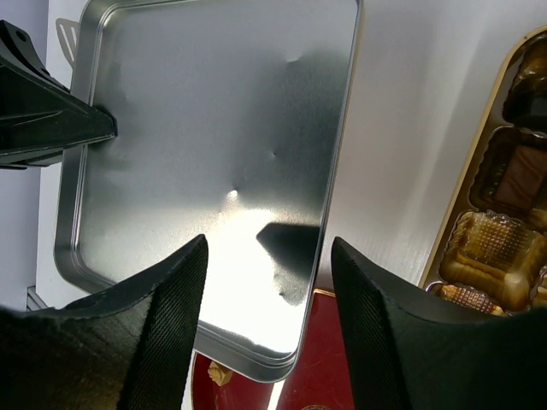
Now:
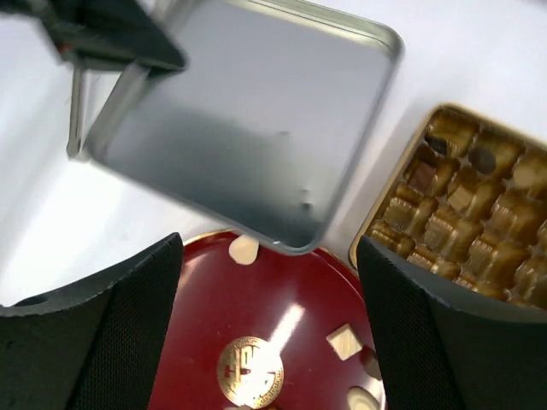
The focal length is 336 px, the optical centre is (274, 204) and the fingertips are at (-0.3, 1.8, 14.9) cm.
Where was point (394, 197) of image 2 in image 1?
[480, 211]
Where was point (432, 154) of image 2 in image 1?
[531, 136]
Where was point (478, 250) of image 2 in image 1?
out of view
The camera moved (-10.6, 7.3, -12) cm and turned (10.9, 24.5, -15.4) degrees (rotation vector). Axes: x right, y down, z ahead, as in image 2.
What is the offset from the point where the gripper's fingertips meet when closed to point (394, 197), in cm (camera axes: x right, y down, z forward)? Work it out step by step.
Same point in image 1: (480, 211)
Lens distortion: small
With the camera's turn undone = (480, 211) rotated by (-10.9, -24.5, 15.4) degrees = (304, 302)
Shift in y = 302 - 197 = 105 px
Pixels from centre = 302 - 204 = 98 px
Depth = (focal length * move down - pixels from centre * move ahead) / shift = (336 * 7.3 - 98 * (-12)) / 105 = (2452.8 - (-1176)) / 105 = 3628.8 / 105 = 34.6 cm
Right of the camera = (x - centre x) * depth / focal length = (394 - 274) * 34.6 / 336 = 12.4 cm
Down from the camera = (y - centre y) * depth / focal length = (197 - 204) * 34.6 / 336 = -0.7 cm
From the fingertips = (right, down, depth) - fingertips = (12.4, -0.7, 34.6) - (-0.3, 1.8, 14.9) = (12.7, -2.5, 19.7) cm
Between the fingers? no
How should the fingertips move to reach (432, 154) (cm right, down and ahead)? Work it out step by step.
Same point in image 1: (531, 136)
Lens distortion: small
With the camera's turn undone = (531, 136) rotated by (-10.9, -24.5, 15.4) degrees = (351, 247)
Shift in y = 247 - 154 = 93 px
Pixels from centre = 247 - 204 = 43 px
Depth = (focal length * move down - pixels from centre * move ahead) / shift = (336 * 7.3 - 43 * (-12)) / 93 = (2452.8 - (-516)) / 93 = 2968.8 / 93 = 31.9 cm
Right of the camera = (x - centre x) * depth / focal length = (432 - 274) * 31.9 / 336 = 15.0 cm
Down from the camera = (y - centre y) * depth / focal length = (154 - 204) * 31.9 / 336 = -4.7 cm
From the fingertips = (right, down, depth) - fingertips = (15.0, -4.7, 31.9) - (-0.3, 1.8, 14.9) = (15.3, -6.5, 17.0) cm
Between the fingers? no
